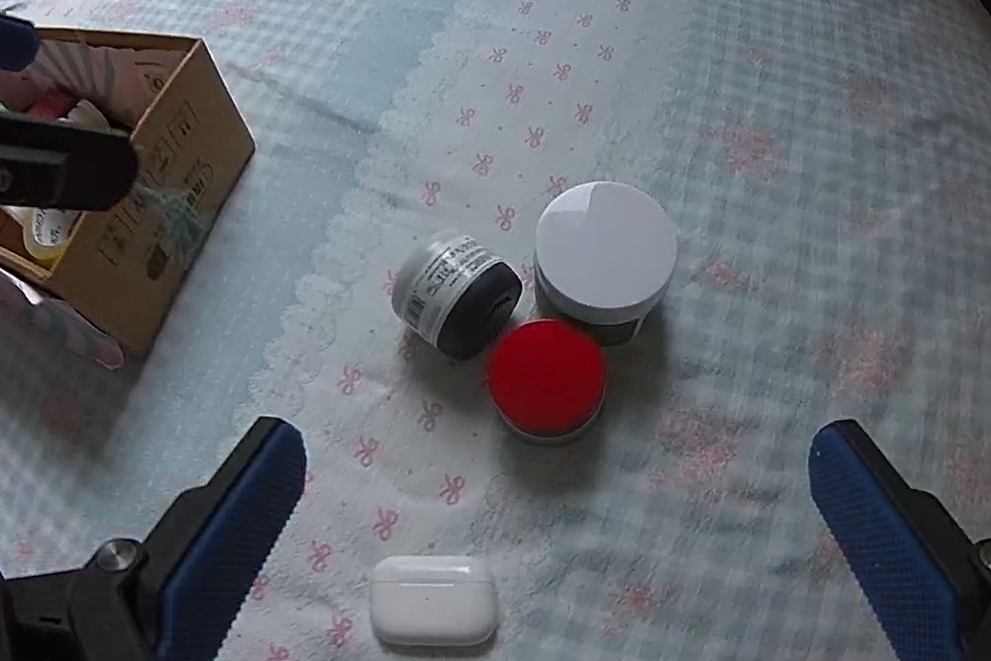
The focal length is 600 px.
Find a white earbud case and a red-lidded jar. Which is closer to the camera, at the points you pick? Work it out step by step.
White earbud case: at (436, 601), depth ≈ 23.5 cm
Red-lidded jar: at (548, 376), depth ≈ 26.6 cm
Compare the depths: 23.5 < 26.6
Answer: white earbud case
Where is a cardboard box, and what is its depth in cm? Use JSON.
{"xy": [189, 166], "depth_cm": 31.0}
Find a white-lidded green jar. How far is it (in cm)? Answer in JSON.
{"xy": [606, 254], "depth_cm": 28.0}
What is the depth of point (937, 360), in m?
0.299
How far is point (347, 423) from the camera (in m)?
0.290
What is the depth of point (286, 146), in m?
0.377
